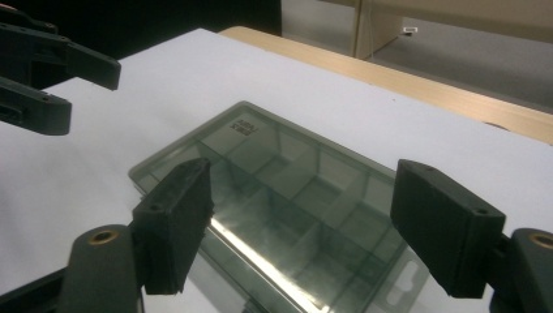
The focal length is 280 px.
the box located at (287,215) distance from viewpoint = 19.3 cm
depth at the spot at pixel (360,43) = 176.6 cm
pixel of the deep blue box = not found
the spot at pixel (427,56) distance from the spot at pixel (95,26) = 188.2 cm
